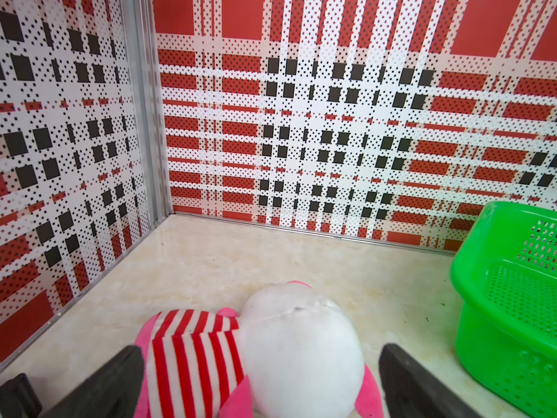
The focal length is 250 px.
vertical aim offset for the pink-and-white plush near [279, 358], gripper frame = 7.9 cm down
the pink-and-white plush near [279, 358] left-right relation to gripper = right
sensor-to-pink-and-white plush near [279, 358] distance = 17.9 cm
